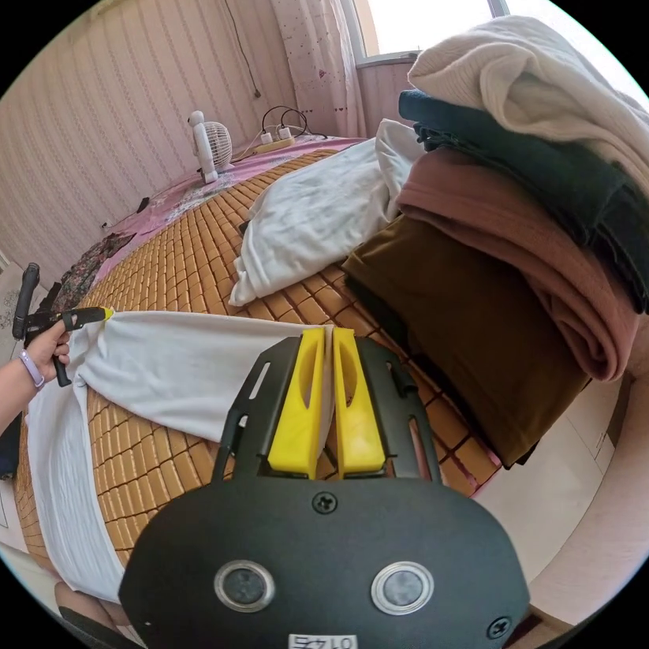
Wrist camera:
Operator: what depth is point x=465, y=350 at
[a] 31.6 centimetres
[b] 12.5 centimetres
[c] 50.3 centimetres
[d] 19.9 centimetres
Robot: [b] 12.5 centimetres
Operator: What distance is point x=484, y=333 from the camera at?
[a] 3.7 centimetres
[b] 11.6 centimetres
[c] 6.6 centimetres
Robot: [b] 11.6 centimetres
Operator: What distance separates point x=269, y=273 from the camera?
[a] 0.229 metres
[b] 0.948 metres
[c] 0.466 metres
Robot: [a] 0.229 metres
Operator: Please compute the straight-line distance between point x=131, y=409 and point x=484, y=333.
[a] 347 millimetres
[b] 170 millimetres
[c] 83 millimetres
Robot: [a] 347 millimetres
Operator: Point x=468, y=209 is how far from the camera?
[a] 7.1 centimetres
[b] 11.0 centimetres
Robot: [b] 11.0 centimetres
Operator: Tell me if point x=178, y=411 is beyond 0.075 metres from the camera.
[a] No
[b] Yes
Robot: [b] Yes
